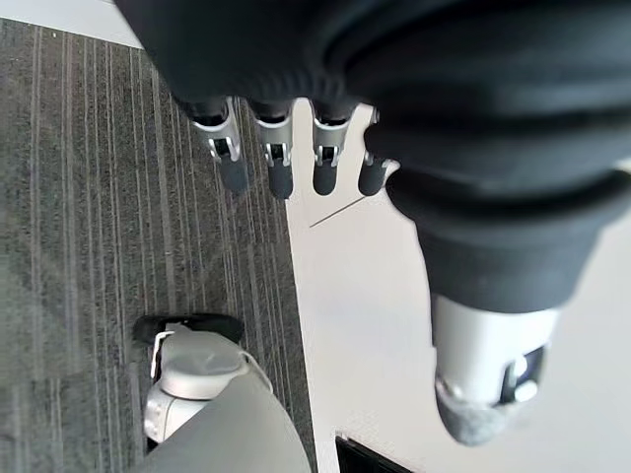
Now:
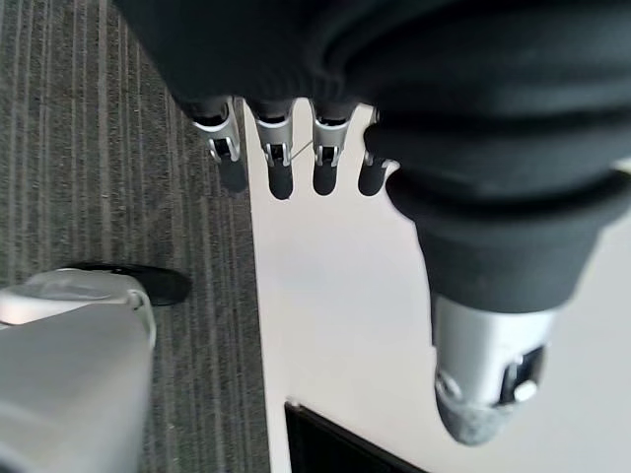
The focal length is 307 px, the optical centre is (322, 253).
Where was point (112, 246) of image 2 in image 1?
[177, 298]
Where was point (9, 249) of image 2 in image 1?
[91, 309]
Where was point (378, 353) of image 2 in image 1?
[431, 401]
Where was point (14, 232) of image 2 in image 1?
[94, 293]
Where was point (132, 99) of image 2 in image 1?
[186, 163]
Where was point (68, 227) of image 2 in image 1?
[139, 284]
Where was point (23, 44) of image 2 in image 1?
[90, 123]
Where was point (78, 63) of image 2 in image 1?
[139, 136]
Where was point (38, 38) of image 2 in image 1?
[103, 116]
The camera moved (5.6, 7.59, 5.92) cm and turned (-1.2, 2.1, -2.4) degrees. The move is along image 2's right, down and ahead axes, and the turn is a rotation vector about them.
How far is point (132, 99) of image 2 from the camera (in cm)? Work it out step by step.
Same point in image 1: (186, 163)
Lens distortion: small
Without the rotation = (186, 163) rotated by (1.2, -2.1, 2.4) degrees = (175, 148)
Shift in y = 148 - 99 = 49 px
Pixels from centre = 148 - 253 = -105 px
Depth = (focal length × move down - pixels from centre × move ahead) / shift = (307 × 7.59 - (-105) × 5.92) / 49 = (2330.13 - (-621.6)) / 49 = 2951.73 / 49 = 60.2 cm
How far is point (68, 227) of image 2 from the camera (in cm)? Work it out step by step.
Same point in image 1: (139, 284)
Lens distortion: small
Without the rotation = (139, 284) rotated by (1.2, -2.1, 2.4) degrees = (123, 270)
Shift in x = 123 - 68 = 55 px
Pixels from centre = 123 - 322 = -199 px
Depth = (focal length × move right - pixels from centre × move ahead) / shift = (307 × 5.6 - (-199) × 5.92) / 55 = (1719.2 - (-1178.08)) / 55 = 2897.28 / 55 = 52.7 cm
